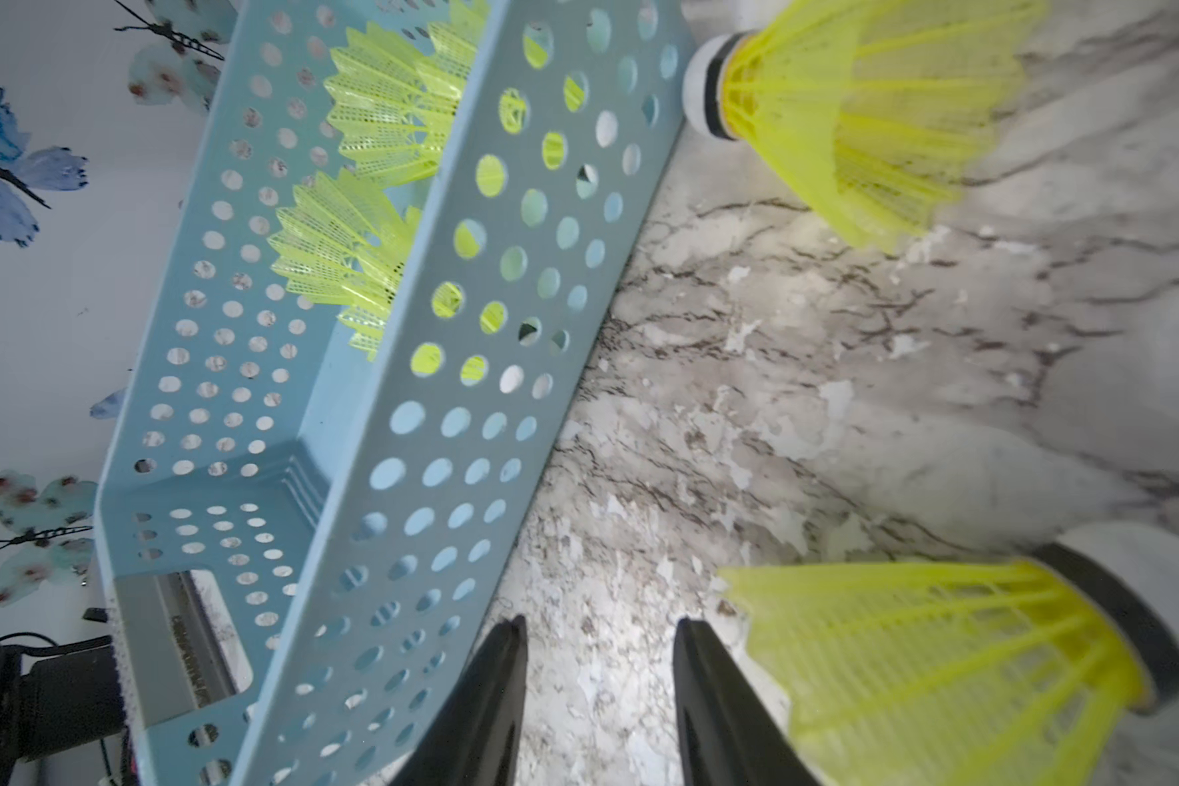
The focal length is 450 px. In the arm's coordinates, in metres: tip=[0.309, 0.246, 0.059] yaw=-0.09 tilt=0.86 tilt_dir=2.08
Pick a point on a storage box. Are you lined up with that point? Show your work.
Storage box: at (428, 413)
Where the gripper would land if it went straight down: (684, 604)
Offset right in the picture ≈ -0.040 m
Offset up in the picture ≈ 0.050 m
Picture right, in the arm's axes = (cos(yaw), sin(yaw)) = (cos(-0.09), sin(-0.09)) = (0.996, -0.090)
Picture up, in the arm's axes = (-sin(yaw), cos(yaw)) = (0.090, 0.996)
Move = offset right * picture right + offset up * picture up = -0.040 * (0.996, -0.090) + 0.050 * (0.090, 0.996) = (-0.035, 0.053) m
New position = tip + move = (0.309, 0.246) + (-0.035, 0.053) = (0.274, 0.299) m
Length of the move = sqrt((-0.035)^2 + 0.053^2) = 0.064 m
Lined up (within 0.02 m)? 0.064 >= 0.02, so no
